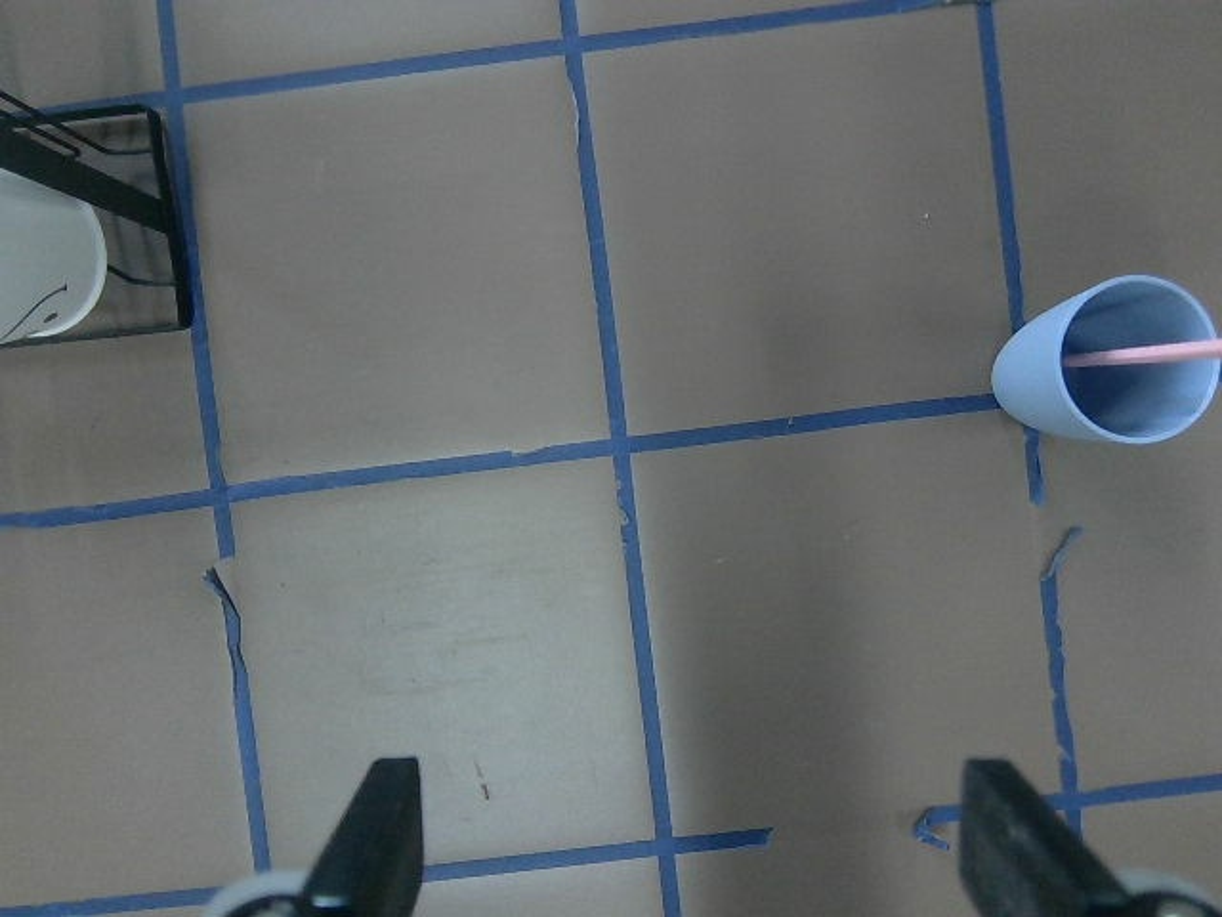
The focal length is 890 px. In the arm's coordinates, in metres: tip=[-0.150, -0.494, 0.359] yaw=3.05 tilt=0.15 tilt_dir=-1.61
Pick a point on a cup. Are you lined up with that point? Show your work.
Cup: pixel (1056, 373)
Spot straight below the gripper: (648, 583)
Offset right in the picture: about 0.194 m
Offset up in the picture: about 0.105 m
Picture right, in the arm's axes = (cos(yaw), sin(yaw)) = (cos(3.05), sin(3.05)) = (-0.996, 0.091)
Picture up, in the arm's axes = (-sin(yaw), cos(yaw)) = (-0.091, -0.996)
Move = offset right * picture right + offset up * picture up = 0.194 * (-0.996, 0.091) + 0.105 * (-0.091, -0.996) = (-0.203, -0.087) m
Target = tip + move = (-0.150, -0.494) + (-0.203, -0.087) = (-0.353, -0.581) m
Distance to move = sqrt((-0.203)^2 + (-0.087)^2) = 0.221 m
Lined up (within 0.02 m)? 0.221 >= 0.02, so no
